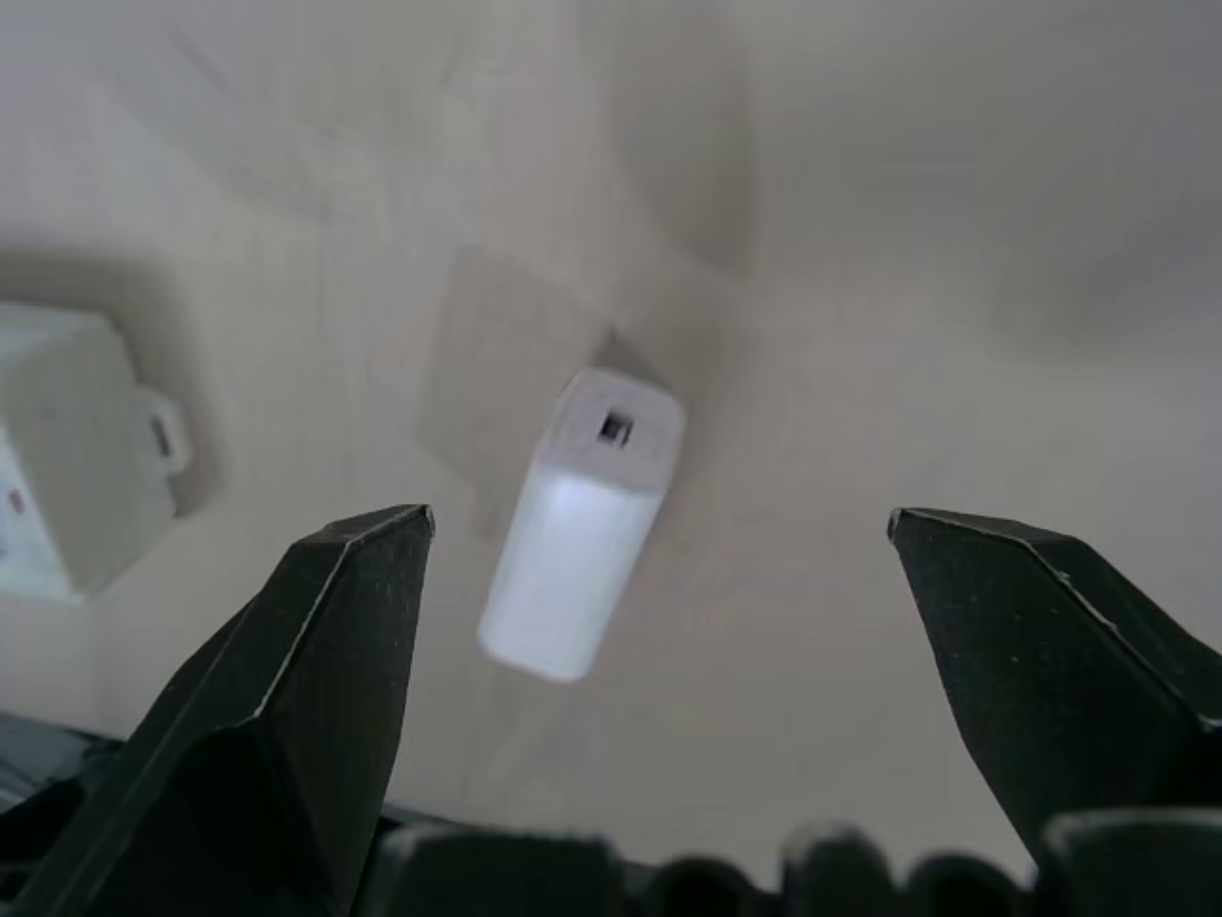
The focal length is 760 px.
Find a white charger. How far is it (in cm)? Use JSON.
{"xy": [600, 472], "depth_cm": 12.7}
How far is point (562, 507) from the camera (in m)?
0.129
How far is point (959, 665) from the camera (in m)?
0.087
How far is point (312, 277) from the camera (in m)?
0.156
